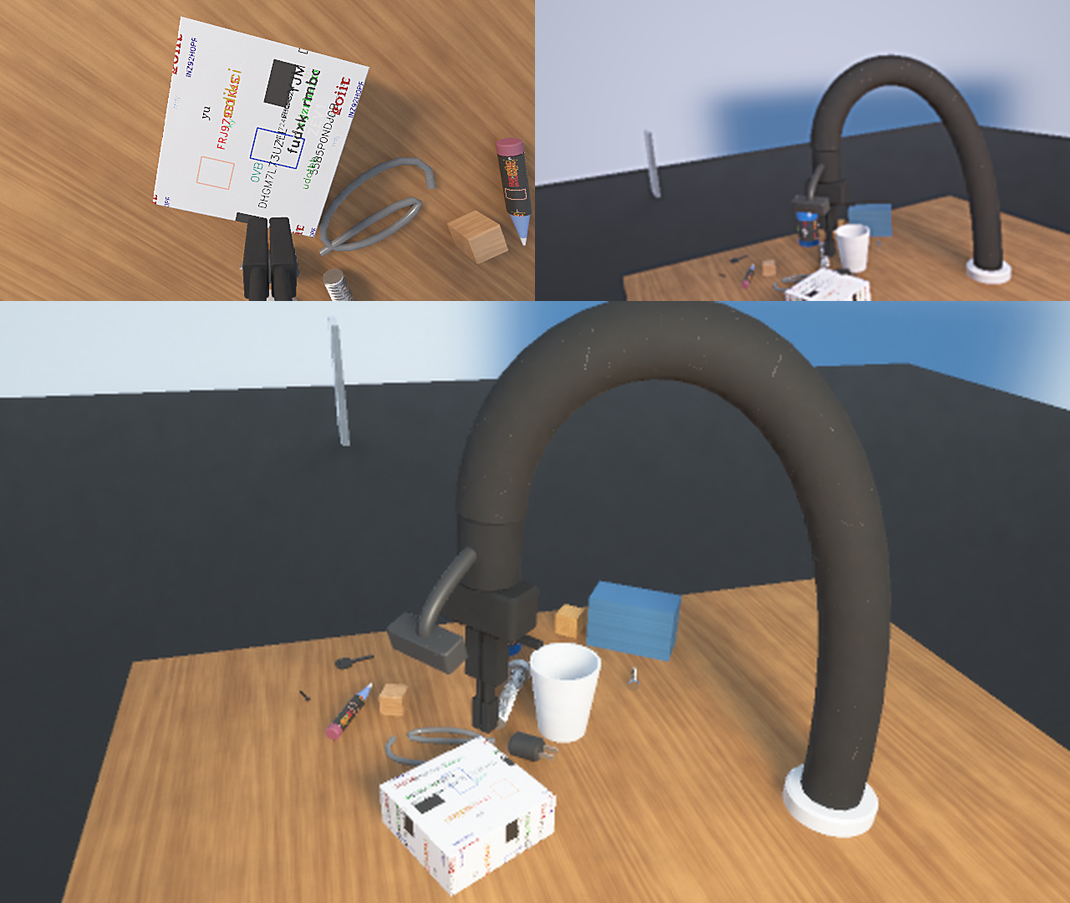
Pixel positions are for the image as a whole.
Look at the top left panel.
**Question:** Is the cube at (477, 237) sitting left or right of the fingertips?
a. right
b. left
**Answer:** a

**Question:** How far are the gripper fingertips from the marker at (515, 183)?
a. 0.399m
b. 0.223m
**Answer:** b

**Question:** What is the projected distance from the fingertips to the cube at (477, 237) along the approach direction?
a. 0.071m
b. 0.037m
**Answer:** a

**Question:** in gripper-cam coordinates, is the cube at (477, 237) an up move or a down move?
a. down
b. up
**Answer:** a

